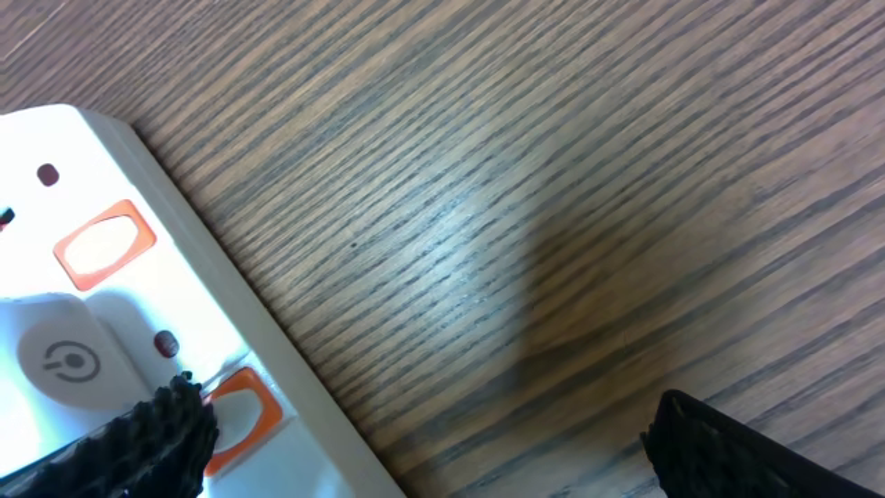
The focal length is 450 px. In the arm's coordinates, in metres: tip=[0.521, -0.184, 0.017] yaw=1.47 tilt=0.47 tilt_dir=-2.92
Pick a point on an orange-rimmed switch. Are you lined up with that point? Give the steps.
Orange-rimmed switch: at (246, 407)
Going straight down, the gripper lands at: (451, 383)
Error right in the image ≈ -0.046 m
Error up in the image ≈ -0.004 m
Image right, in the arm's axes = (cos(yaw), sin(yaw)) = (cos(1.47), sin(1.47)) = (0.101, 0.995)
Image up, in the arm's axes = (-sin(yaw), cos(yaw)) = (-0.995, 0.101)
Move = error right × image right + error up × image up = -0.046 × (0.101, 0.995) + (-0.004) × (-0.995, 0.101) = (-0.001, -0.046) m
New position = tip + move = (0.521, -0.184) + (-0.001, -0.046) = (0.520, -0.230) m
Distance to move = √((-0.001)² + (-0.046)²) = 0.046 m
Lined up (within 0.02 m)? 0.046 ≥ 0.02, so no
